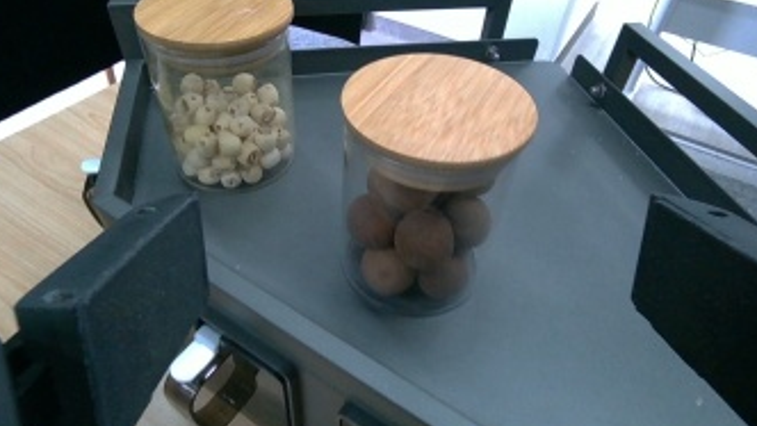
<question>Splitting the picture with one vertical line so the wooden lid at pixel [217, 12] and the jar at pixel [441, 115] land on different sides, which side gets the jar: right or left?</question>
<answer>Right.</answer>
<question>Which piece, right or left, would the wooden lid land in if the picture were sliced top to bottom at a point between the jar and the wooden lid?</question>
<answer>Left.</answer>
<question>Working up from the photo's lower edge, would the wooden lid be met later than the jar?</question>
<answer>Yes.</answer>
